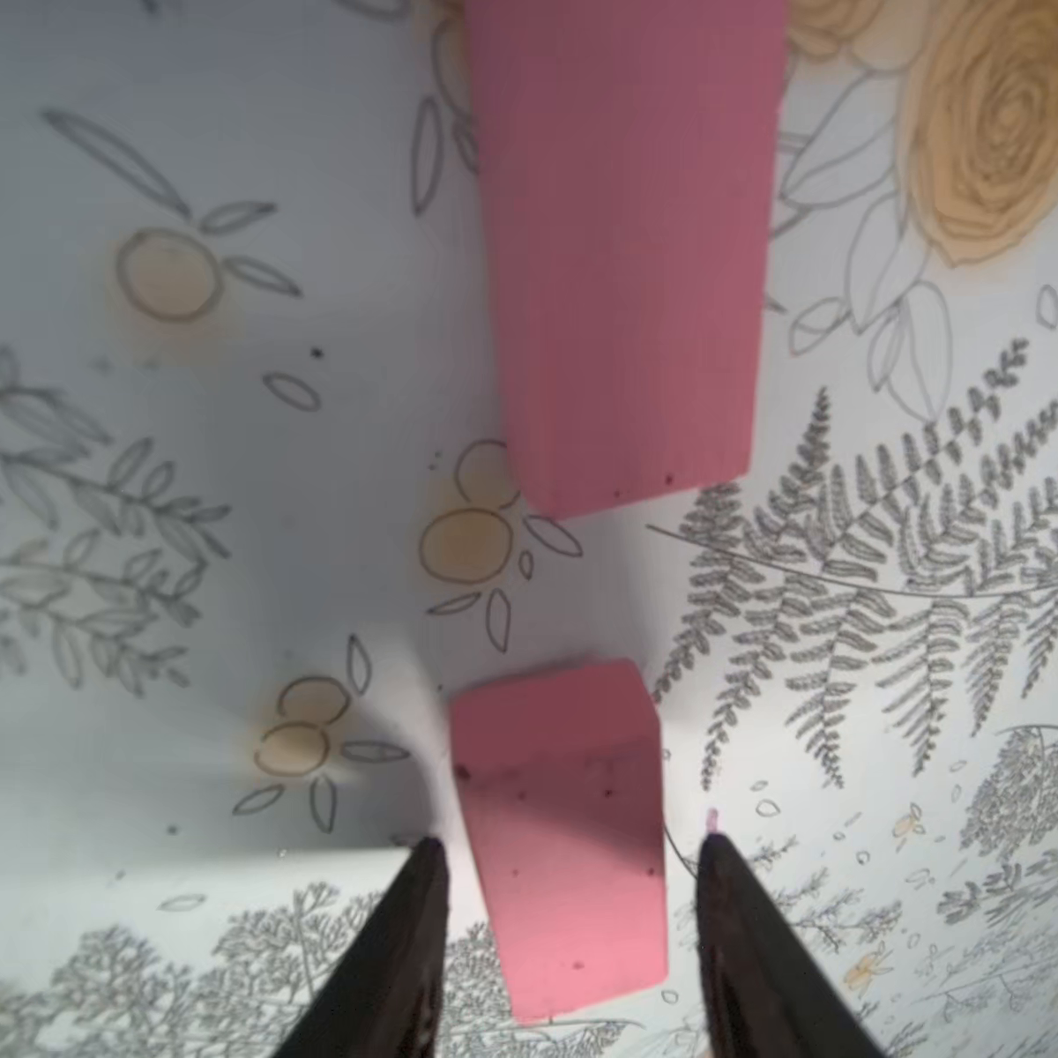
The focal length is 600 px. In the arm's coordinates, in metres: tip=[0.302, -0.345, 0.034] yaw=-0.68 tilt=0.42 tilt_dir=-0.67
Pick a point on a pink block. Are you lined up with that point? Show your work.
Pink block: pixel (560, 918)
Where the gripper would land: (565, 861)
Offset right in the picture ≈ -0.002 m
Offset up in the picture ≈ -0.007 m
Picture right, in the arm's axes = (cos(yaw), sin(yaw)) = (cos(-0.68), sin(-0.68)) = (0.778, -0.629)
Picture up, in the arm's axes = (-sin(yaw), cos(yaw)) = (0.629, 0.778)
Move = offset right × picture right + offset up × picture up = -0.002 × (0.778, -0.629) + (-0.007) × (0.629, 0.778) = (-0.006, -0.004) m
Goal = tip + move = (0.302, -0.345) + (-0.006, -0.004) = (0.296, -0.349) m
Distance to move = √((-0.006)² + (-0.004)²) = 0.007 m
Lined up (within 0.02 m)? 0.007 < 0.02, so yes
